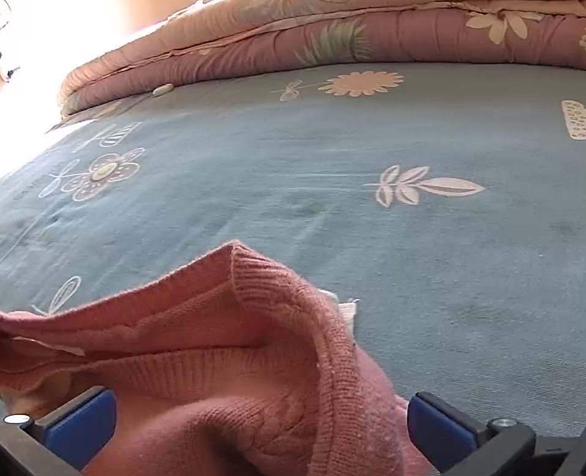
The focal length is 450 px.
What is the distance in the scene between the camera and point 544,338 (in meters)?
0.267

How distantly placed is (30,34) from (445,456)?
227.8 cm

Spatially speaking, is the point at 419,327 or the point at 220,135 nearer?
the point at 419,327

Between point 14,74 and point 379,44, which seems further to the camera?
point 14,74

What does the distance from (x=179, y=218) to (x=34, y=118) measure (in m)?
1.738

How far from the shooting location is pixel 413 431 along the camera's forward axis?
0.404ft

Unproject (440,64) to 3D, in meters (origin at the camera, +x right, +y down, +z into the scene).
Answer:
(0.282, -0.335, 0.794)

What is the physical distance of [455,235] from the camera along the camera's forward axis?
0.378 meters

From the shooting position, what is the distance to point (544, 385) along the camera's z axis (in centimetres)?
23.9

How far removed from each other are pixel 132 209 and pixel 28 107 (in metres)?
1.651

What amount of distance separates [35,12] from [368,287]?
2.165 m

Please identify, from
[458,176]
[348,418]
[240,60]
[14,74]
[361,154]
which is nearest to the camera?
[348,418]

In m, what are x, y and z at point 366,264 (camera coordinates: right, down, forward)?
(0.062, 0.022, 0.378)

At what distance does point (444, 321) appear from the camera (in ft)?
0.999

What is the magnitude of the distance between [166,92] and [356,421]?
1.128m

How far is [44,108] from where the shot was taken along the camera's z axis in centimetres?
184.1

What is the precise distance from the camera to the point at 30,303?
0.461 meters

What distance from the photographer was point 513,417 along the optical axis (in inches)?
9.02

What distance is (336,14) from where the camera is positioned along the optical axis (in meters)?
0.875

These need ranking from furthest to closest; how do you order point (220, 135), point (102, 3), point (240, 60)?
point (102, 3)
point (240, 60)
point (220, 135)

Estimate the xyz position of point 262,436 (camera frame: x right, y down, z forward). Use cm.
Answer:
(-1.1, 7.4, 16.0)

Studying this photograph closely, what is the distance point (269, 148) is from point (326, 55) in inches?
16.20
